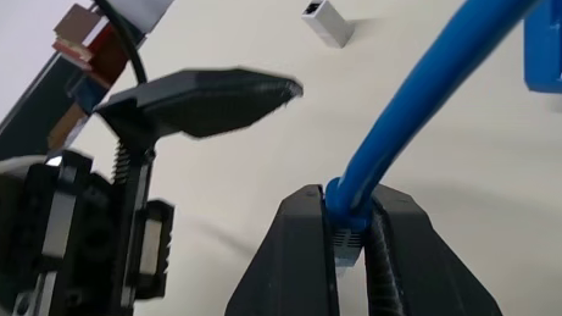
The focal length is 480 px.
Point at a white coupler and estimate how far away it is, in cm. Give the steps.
Location: (322, 22)
Opposite edges: (308, 6), (348, 41)
Apparent span = sqrt((348 - 308)^2 + (41 - 6)^2) = 53 px
True span: about 3.9 cm
Depth = focal length * true span / apparent span = 480 * 3.9 / 53 = 35.3 cm
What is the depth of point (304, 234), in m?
0.074
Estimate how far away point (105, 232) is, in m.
0.171
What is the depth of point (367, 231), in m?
0.085
